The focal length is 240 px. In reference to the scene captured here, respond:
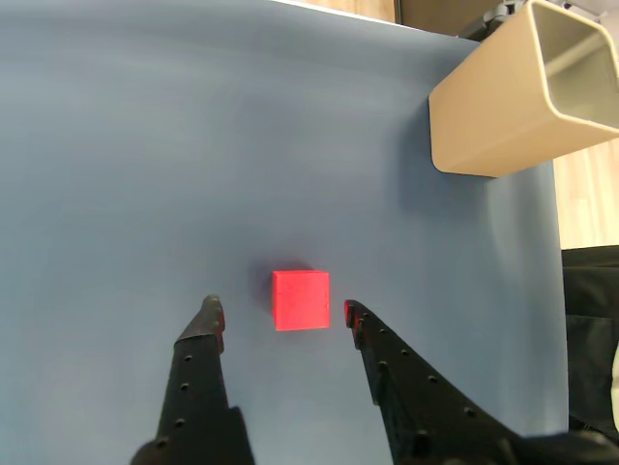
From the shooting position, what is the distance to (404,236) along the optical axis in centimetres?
21.4

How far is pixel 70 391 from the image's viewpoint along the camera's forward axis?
15.1 centimetres

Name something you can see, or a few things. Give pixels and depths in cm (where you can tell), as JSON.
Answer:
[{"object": "dark blue cloth-covered table", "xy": [145, 173], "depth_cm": 17.5}, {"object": "small cube", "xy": [301, 301]}]

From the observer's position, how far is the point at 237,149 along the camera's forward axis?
190 millimetres

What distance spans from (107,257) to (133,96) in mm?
120

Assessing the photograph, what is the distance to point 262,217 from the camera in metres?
0.19

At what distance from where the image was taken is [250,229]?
187mm

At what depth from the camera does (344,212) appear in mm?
205

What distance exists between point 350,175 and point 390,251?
0.246ft

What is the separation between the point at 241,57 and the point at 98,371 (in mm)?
255

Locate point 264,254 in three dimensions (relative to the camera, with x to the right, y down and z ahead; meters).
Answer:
(-0.030, 0.017, 0.187)

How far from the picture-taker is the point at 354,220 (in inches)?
8.11

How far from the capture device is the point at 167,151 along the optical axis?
0.18m

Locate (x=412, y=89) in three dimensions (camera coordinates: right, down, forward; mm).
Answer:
(107, -138, 230)

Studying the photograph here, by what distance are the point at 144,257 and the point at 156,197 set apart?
1.74 inches
